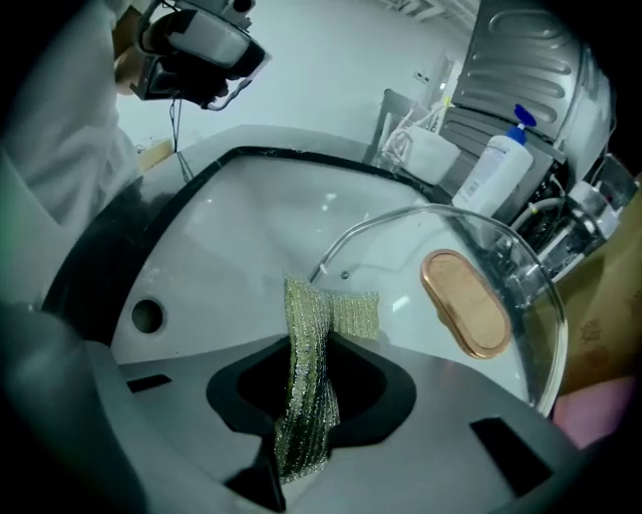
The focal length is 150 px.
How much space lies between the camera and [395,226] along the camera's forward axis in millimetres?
242

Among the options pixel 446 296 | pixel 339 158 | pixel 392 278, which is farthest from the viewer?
pixel 392 278

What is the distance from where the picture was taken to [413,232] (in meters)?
0.234

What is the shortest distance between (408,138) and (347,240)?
23.5 cm

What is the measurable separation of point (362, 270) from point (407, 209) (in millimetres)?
116

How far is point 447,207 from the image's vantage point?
6.57 inches

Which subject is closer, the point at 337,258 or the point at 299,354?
the point at 299,354

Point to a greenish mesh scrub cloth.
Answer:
(306, 371)

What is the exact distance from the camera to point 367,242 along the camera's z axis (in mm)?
234

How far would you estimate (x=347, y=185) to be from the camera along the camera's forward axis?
0.226 m

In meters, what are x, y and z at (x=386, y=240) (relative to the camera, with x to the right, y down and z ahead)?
(0.111, -0.027, 0.239)

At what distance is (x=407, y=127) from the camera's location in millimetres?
270

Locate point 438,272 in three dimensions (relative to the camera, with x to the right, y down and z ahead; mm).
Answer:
(76, 10, 82)

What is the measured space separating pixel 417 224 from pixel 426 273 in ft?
0.632

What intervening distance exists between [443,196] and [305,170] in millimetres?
256

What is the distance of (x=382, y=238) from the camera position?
0.780ft

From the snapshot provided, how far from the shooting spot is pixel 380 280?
239 mm

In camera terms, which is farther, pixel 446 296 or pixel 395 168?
pixel 395 168
